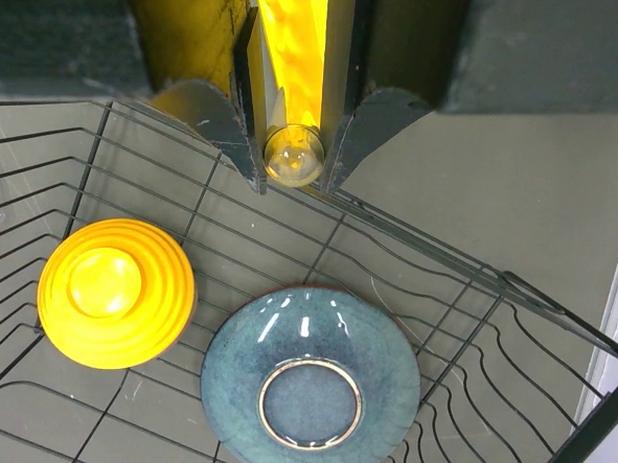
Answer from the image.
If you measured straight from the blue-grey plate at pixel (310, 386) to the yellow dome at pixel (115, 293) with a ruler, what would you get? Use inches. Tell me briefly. They're about 7.2 inches apart.
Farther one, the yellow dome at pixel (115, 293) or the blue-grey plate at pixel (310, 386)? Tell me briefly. The blue-grey plate sits farther back.
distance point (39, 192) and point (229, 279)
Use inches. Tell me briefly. Somewhere around 7.6 inches.
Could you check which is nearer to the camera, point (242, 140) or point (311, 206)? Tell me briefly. That's point (242, 140).
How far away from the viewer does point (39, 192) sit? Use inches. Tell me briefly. Close to 14.5 inches.
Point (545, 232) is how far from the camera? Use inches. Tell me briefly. Point (545, 232) sits about 15.0 inches away.
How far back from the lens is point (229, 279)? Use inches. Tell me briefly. It's roughly 15.2 inches from the lens.
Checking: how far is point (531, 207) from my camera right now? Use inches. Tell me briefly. 14.7 inches, roughly.
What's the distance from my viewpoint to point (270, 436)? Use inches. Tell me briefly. It's about 14.7 inches away.
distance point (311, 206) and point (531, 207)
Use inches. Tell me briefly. The distance is about 7.9 inches.
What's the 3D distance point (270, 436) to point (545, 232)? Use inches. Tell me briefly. Roughly 12.5 inches in a straight line.
